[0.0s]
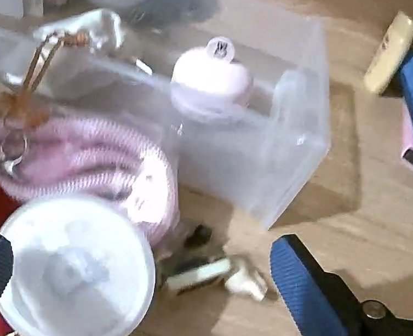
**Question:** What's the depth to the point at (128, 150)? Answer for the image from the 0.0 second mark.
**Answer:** about 6.9 inches

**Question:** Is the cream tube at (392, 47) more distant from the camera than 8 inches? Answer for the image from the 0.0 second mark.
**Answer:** yes

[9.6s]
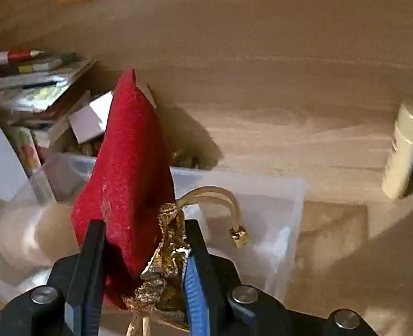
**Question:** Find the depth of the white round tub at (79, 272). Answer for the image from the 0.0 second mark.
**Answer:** about 4.6 inches

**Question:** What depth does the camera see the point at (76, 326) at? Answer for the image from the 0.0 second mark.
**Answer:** about 4.3 inches

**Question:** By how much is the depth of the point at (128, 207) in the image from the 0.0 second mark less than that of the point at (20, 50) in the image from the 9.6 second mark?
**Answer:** 7.7 inches

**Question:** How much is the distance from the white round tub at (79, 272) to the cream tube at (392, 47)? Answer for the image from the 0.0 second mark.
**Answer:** about 14.4 inches

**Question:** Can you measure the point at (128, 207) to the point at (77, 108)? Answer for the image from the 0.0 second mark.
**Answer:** about 3.0 inches

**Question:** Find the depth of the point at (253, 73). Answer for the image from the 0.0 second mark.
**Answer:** about 12.3 inches

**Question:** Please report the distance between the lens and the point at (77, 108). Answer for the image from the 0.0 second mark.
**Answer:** about 7.8 inches

